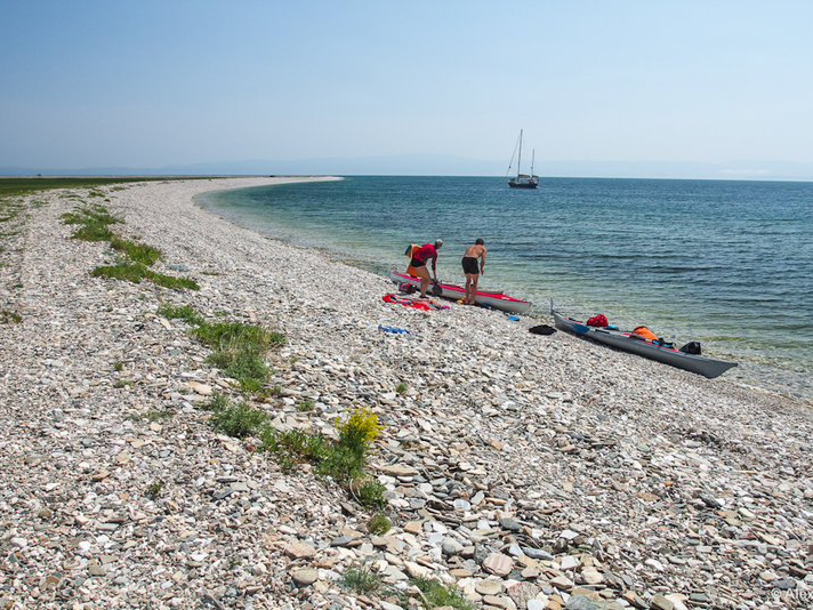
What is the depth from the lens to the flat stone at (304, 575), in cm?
516.0
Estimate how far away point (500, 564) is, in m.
6.172
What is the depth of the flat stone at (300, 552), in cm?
554.3
